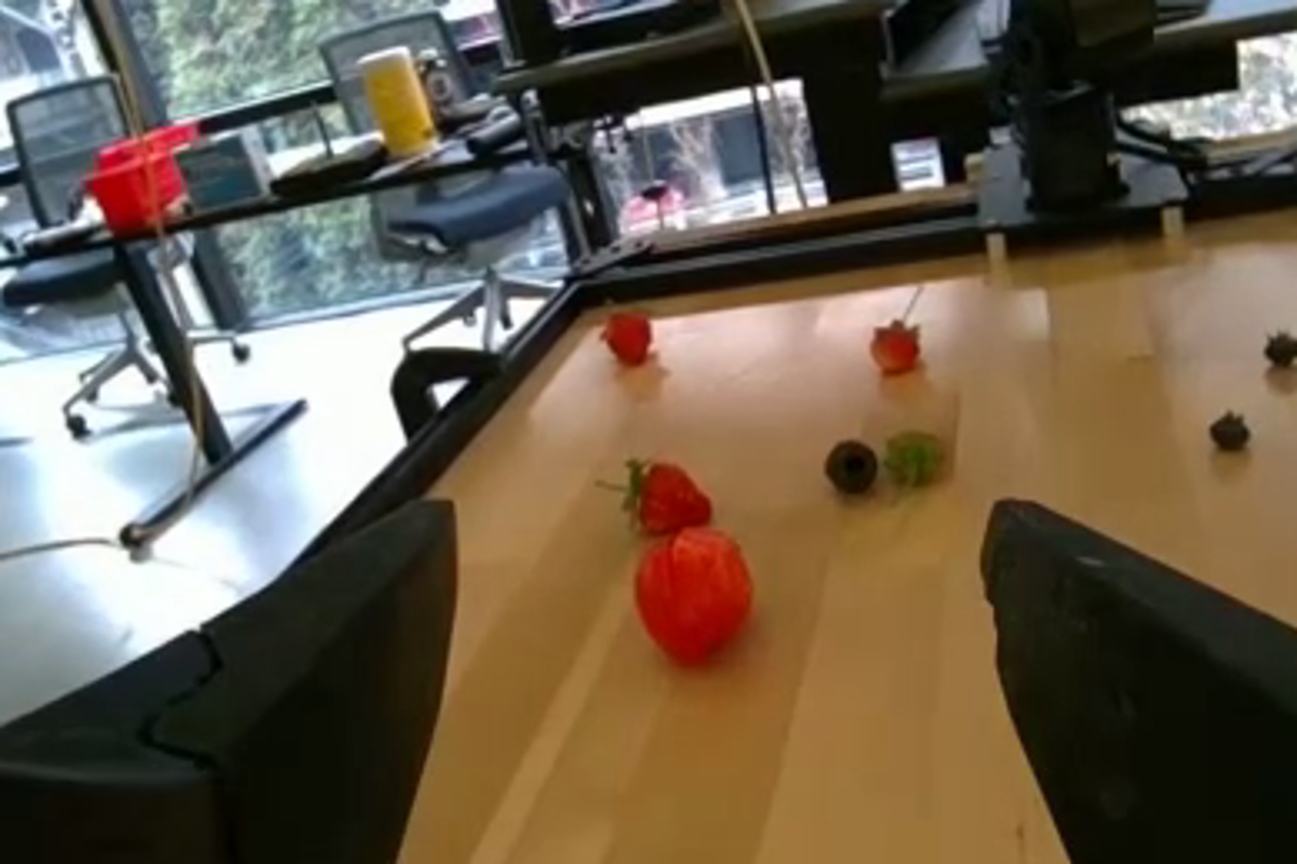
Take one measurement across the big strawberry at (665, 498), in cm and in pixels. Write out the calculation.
Real span ≈ 3.9 cm
Opposite edges: (625, 498), (708, 498)
Apparent span = 708 − 625 = 83 px
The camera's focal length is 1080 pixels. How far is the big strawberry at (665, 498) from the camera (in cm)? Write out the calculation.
Distance from the camera = focal length × real span / apparent span = 1080 × 3.9 / 83 = 50.7 cm
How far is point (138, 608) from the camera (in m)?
2.232
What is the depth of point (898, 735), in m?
0.346
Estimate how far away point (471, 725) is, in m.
0.405
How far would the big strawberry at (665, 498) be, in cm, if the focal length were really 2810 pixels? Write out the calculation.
Distance from the camera = focal length × real span / apparent span = 2810 × 3.9 / 83 = 132.0 cm
